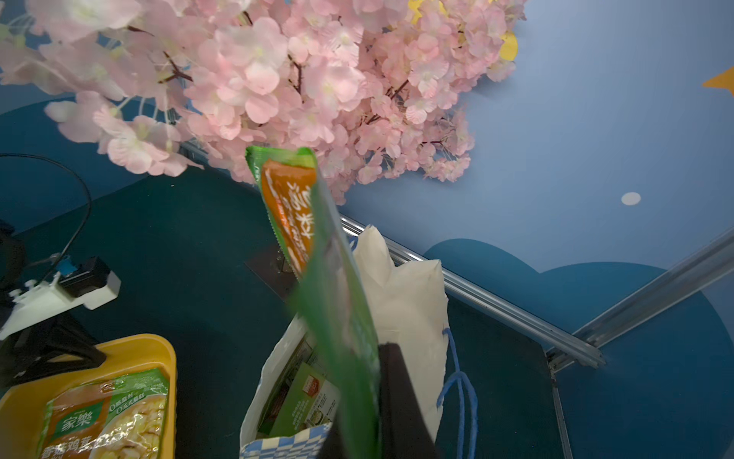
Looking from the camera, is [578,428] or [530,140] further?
[578,428]

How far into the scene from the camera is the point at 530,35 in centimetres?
39.9

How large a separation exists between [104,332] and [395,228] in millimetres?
598

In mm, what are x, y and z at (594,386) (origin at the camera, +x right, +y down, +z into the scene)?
(509, 352, 573)

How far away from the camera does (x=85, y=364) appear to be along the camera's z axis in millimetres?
334

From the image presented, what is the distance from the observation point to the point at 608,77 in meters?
0.392

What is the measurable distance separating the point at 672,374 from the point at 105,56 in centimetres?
83.4

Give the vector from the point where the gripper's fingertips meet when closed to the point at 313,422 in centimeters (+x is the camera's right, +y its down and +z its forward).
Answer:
(-8.5, 25.2, 31.1)

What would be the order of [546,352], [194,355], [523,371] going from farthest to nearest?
1. [546,352]
2. [523,371]
3. [194,355]

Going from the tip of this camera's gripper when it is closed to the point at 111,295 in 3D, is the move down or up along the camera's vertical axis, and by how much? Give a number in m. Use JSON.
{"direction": "down", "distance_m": 0.037}

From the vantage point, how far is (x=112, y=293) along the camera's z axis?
31.0 centimetres

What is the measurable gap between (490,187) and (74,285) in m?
0.649

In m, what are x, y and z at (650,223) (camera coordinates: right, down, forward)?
(0.509, 0.012, 0.460)

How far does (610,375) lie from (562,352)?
105 mm

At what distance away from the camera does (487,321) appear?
27.33 inches

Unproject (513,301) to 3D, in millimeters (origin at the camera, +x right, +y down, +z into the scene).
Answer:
(371, 198, 651)

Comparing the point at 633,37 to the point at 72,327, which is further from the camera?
the point at 633,37

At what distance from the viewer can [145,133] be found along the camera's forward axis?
0.165m

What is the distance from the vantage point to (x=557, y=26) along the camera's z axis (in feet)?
1.260

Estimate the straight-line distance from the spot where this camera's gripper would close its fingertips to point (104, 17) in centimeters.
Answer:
20.0

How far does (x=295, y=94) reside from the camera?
0.180 metres

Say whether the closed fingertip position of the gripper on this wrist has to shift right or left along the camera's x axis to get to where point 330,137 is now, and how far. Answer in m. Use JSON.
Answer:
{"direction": "left", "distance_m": 0.029}

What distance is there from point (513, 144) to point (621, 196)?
0.669 feet

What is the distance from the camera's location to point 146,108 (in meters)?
0.179

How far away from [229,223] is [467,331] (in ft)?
2.224

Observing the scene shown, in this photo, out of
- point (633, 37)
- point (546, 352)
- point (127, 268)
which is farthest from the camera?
point (546, 352)

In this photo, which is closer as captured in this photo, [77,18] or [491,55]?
[77,18]
